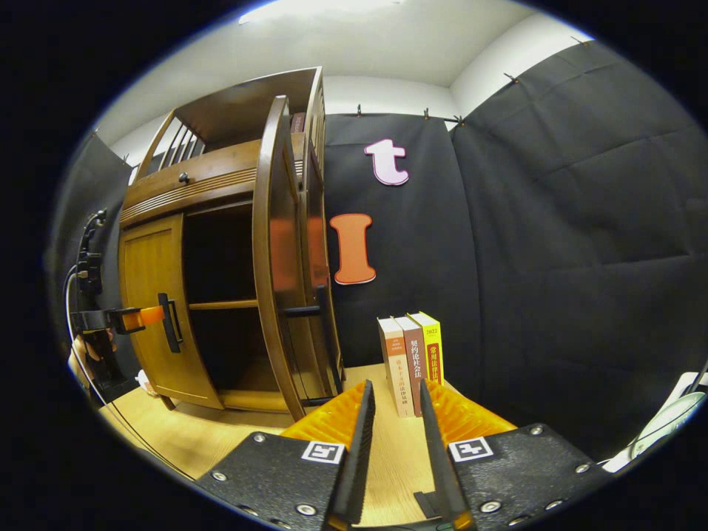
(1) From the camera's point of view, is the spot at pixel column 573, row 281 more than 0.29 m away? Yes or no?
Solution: Yes
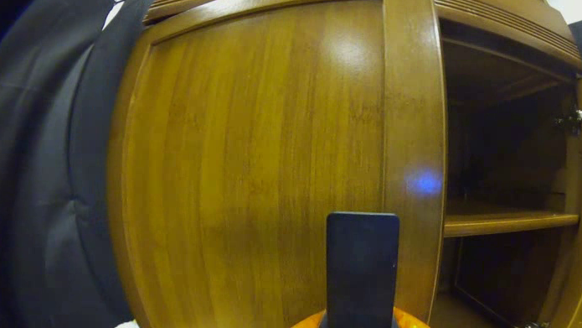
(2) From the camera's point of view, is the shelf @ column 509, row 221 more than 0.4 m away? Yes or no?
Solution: No
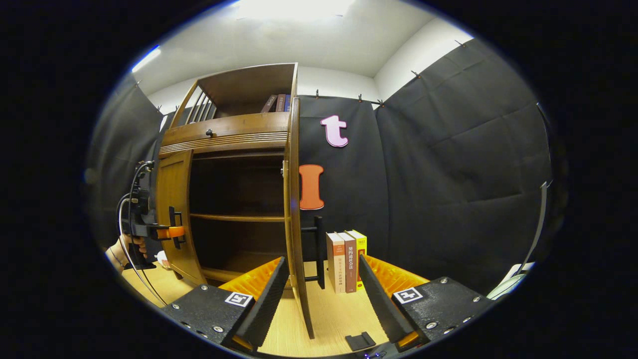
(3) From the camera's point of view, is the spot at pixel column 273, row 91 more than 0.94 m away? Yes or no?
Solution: No
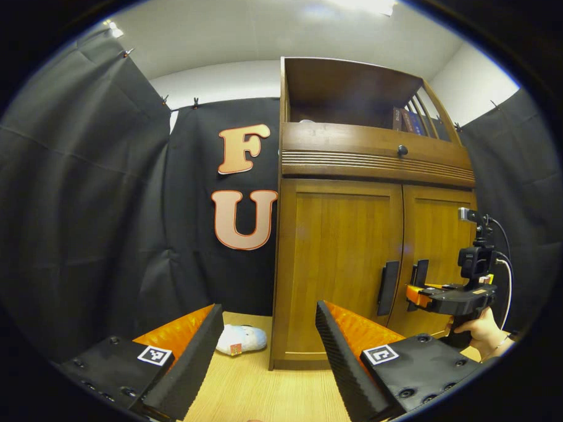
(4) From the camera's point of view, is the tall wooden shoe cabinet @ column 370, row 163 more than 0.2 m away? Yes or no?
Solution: Yes
